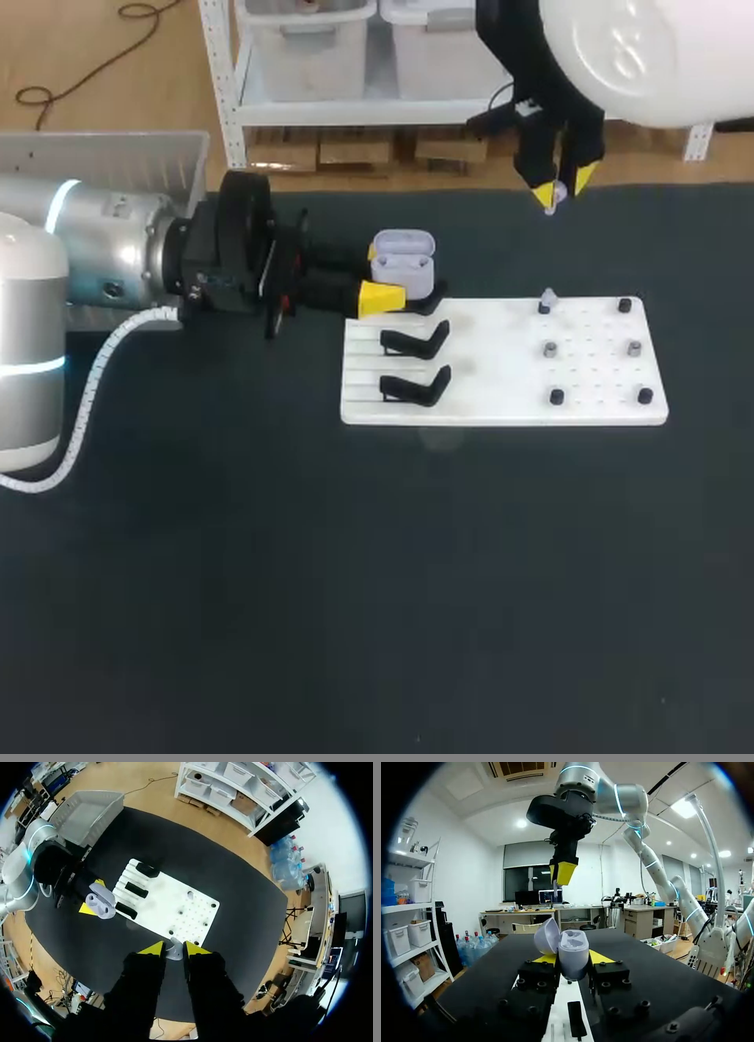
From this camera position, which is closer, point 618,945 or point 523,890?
point 618,945

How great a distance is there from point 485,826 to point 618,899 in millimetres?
2957

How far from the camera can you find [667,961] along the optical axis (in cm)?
27.7

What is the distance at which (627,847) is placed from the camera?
9.370 ft

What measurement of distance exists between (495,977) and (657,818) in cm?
300.0

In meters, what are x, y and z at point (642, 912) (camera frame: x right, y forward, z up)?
(1.082, 1.701, -0.130)

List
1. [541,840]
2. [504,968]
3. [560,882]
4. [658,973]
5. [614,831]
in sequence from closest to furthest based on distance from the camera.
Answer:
1. [560,882]
2. [658,973]
3. [504,968]
4. [614,831]
5. [541,840]

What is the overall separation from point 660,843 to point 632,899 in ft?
7.226

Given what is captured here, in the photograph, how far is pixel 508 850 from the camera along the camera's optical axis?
8.941ft

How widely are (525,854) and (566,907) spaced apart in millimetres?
1753

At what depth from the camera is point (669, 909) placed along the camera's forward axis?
1802 millimetres

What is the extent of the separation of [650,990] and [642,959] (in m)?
0.164

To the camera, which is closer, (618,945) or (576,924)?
(618,945)

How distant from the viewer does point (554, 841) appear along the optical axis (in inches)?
8.89

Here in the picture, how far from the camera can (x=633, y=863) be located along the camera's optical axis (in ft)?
9.447

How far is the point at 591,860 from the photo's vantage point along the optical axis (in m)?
2.945

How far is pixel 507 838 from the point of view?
7.662ft

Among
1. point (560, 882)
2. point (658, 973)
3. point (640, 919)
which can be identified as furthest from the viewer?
point (640, 919)

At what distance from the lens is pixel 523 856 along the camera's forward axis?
2778 millimetres

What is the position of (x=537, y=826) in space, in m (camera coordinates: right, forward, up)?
(-0.725, 2.085, 1.622)

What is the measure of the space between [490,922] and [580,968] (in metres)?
3.125

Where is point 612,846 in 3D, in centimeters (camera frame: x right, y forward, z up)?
(107.5, 295.8, 158.4)

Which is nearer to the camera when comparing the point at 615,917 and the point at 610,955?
the point at 610,955
